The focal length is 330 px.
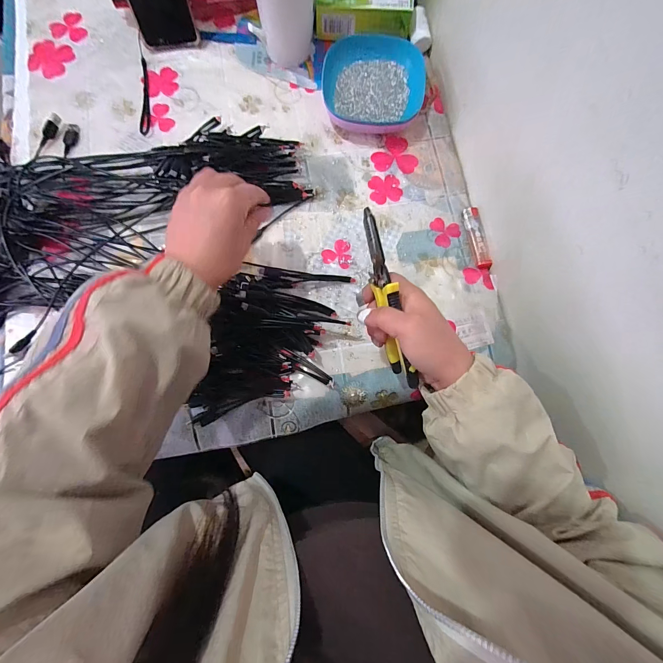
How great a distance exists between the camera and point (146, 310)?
0.804 ft

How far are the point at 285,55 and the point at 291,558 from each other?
0.612 m

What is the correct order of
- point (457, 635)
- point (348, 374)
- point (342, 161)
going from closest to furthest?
point (457, 635) < point (348, 374) < point (342, 161)

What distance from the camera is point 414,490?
31.0 cm

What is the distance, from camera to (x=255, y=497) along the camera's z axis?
0.326 meters

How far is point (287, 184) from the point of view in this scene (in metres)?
0.446

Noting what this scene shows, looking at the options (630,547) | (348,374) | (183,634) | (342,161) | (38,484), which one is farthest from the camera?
(342,161)

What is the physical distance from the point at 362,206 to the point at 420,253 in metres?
0.103

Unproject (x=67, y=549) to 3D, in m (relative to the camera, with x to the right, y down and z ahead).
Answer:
(-0.165, 0.137, 0.207)

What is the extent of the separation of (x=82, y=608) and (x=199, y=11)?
680 mm

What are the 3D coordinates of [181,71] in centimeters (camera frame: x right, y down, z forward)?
(-21.7, -37.6, 47.9)

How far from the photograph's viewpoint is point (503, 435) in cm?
26.3

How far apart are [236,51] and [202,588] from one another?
64.0cm

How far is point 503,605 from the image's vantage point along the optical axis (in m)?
0.187

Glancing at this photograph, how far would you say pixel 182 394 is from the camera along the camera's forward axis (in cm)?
30.1

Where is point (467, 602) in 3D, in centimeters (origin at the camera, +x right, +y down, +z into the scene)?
(7.9, 15.7, 19.2)

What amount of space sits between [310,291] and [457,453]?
252 millimetres

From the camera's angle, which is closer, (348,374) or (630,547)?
(630,547)

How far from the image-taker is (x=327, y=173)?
460 millimetres

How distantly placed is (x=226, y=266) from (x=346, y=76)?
375 mm

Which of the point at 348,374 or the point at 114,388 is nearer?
the point at 114,388

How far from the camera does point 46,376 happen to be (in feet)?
0.768

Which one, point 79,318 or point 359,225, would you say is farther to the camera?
point 359,225
